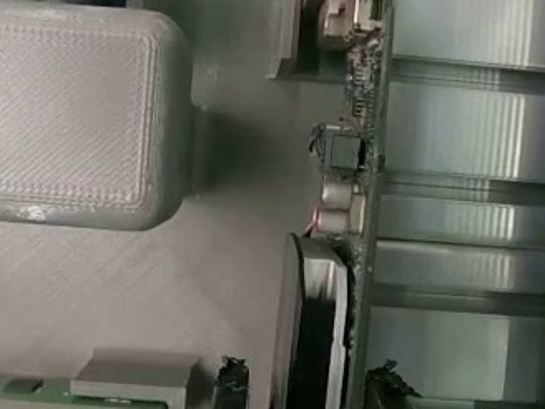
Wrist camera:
What's the distance between the gpu near (314,328) and the point at (34,160)?
A) 17 cm
B) 9 cm

B

From the point at (537,346), how far is the point at (417,236)?
A) 9 cm
B) 4 cm
C) 6 cm

C

Which would the camera see as farther away: the raised grey block near (72,113) or the gpu near (314,328)?
A) the raised grey block
B) the gpu

B

Distance of the point at (274,19) from the lens?
A) 35 cm
B) 14 cm
C) 22 cm

C

